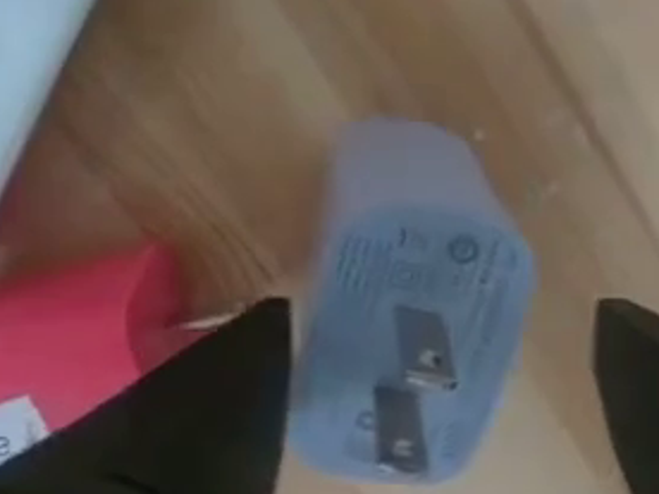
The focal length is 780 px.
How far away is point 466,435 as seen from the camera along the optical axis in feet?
0.36

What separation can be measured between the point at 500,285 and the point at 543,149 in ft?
0.14

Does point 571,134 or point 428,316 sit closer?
point 428,316

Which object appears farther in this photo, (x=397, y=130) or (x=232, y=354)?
(x=397, y=130)

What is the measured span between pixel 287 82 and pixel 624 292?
2.98 inches

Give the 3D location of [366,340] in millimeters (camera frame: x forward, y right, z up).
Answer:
(105, 5, -12)

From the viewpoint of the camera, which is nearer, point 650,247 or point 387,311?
point 387,311

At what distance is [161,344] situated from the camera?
12.5 centimetres

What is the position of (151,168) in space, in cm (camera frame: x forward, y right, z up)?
(13.9, -3.1, 1.4)

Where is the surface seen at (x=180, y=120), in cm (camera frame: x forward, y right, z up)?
(13.5, -2.6, 2.2)

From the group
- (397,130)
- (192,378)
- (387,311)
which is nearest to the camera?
(192,378)

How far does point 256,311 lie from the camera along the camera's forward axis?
10.1 centimetres

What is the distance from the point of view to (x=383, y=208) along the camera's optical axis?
9.8cm

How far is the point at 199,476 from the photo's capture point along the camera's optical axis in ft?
0.23

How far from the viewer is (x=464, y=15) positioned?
12.7cm

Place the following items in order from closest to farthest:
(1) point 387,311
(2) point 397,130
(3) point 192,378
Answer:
(3) point 192,378 → (1) point 387,311 → (2) point 397,130

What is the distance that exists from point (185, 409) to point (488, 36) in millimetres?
85

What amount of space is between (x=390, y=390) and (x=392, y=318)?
0.036ft

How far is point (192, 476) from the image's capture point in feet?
0.22

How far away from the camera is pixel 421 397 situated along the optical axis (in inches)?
4.25

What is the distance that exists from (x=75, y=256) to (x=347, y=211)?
0.218 ft

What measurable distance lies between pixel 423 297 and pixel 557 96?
0.05 m

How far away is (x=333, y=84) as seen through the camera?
0.13 metres
